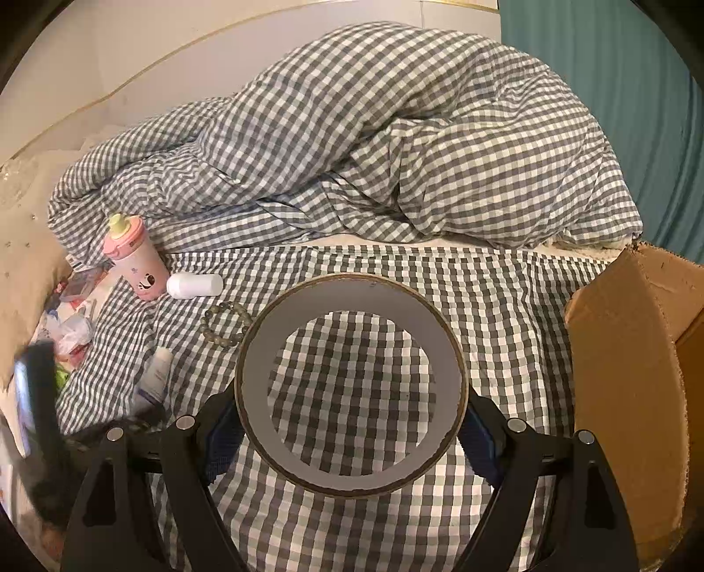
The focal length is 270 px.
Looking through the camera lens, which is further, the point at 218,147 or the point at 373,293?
the point at 218,147

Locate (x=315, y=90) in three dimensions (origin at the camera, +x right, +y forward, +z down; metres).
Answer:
(-0.044, 0.255, -0.245)

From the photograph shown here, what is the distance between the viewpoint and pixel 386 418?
8.97 inches

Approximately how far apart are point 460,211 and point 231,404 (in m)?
0.328

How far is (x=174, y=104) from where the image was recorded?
0.889 m

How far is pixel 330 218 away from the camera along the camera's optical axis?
41.0 centimetres

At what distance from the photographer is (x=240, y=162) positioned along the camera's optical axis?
1.058ft

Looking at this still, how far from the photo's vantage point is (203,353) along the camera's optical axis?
11.56 inches

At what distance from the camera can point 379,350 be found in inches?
10.97

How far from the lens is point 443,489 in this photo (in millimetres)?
177

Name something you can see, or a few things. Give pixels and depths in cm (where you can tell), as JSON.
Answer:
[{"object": "teal curtain", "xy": [616, 88]}, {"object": "open cardboard box", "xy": [629, 352]}, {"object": "bunched checked duvet", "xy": [396, 154], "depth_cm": 29.5}, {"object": "wide grey tape roll", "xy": [352, 295], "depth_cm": 11.8}, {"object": "beige pillow", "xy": [27, 273]}]

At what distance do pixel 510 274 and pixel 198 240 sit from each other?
1.592ft

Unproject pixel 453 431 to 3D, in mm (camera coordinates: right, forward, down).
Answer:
(36, 82, 48)

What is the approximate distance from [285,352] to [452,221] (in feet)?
0.865

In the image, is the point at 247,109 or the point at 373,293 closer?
the point at 373,293

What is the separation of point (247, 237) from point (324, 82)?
26.2cm

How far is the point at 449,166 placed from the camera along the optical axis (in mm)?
288

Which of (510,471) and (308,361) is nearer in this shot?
(510,471)
